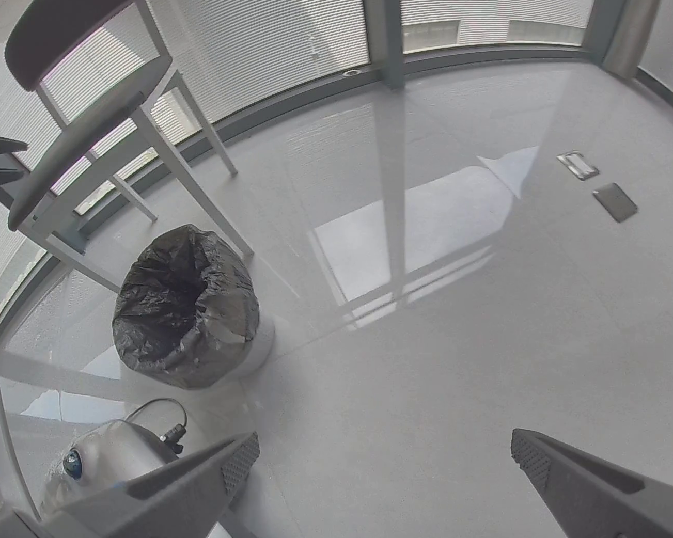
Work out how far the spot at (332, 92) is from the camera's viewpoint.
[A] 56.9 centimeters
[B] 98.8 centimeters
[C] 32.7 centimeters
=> [B] 98.8 centimeters
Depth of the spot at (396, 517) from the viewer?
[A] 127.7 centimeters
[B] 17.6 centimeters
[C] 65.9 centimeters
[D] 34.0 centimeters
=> [D] 34.0 centimeters
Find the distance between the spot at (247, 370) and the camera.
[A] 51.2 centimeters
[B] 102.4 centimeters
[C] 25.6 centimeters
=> [A] 51.2 centimeters
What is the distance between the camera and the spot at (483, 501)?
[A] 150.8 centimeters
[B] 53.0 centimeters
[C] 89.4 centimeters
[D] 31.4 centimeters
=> [D] 31.4 centimeters
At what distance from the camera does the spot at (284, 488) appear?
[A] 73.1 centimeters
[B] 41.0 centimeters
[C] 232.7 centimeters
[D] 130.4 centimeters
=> [B] 41.0 centimeters
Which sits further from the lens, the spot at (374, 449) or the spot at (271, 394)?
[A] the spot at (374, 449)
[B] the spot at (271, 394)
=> [B] the spot at (271, 394)
